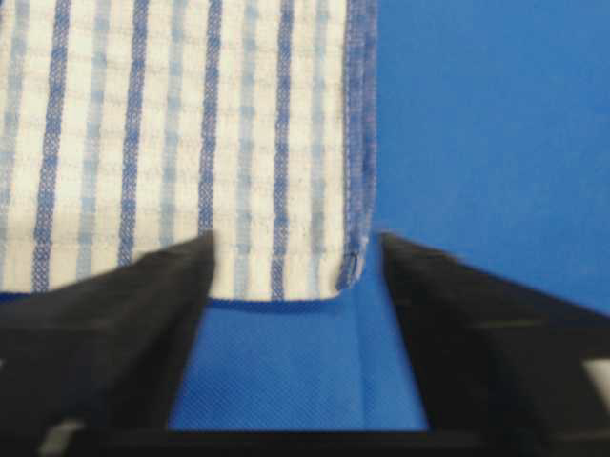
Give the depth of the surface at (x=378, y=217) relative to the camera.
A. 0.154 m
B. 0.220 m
B

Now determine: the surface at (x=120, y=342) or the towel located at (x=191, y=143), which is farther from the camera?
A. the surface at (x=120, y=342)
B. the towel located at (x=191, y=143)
B

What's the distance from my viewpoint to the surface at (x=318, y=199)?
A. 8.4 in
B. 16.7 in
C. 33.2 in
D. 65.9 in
A

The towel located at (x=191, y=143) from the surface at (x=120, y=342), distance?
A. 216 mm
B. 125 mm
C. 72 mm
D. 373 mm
B

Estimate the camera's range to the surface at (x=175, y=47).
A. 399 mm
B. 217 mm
B

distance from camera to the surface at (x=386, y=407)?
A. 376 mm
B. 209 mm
B

